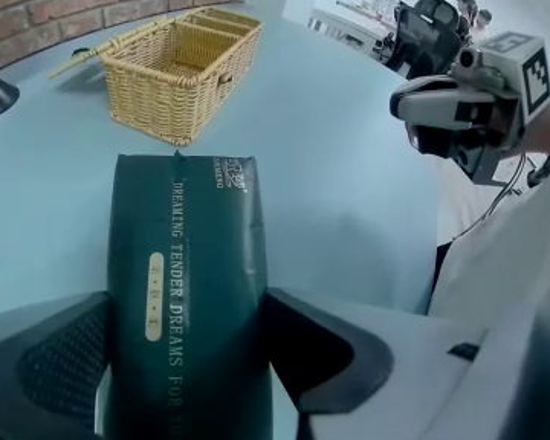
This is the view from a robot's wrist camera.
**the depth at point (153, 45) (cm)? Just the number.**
23.9

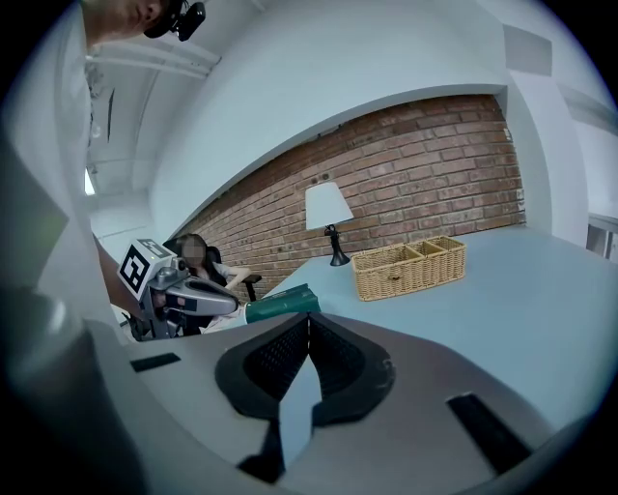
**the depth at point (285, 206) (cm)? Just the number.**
92.3

